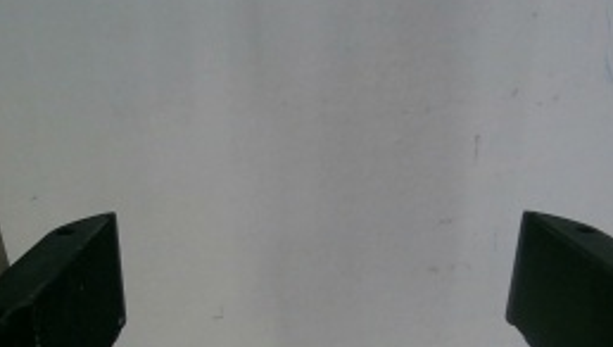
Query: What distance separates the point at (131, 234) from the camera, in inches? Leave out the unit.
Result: 9.9
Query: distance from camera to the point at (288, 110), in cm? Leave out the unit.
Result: 24.7
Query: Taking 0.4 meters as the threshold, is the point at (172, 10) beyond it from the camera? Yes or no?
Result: no
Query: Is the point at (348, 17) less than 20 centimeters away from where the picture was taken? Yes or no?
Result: no
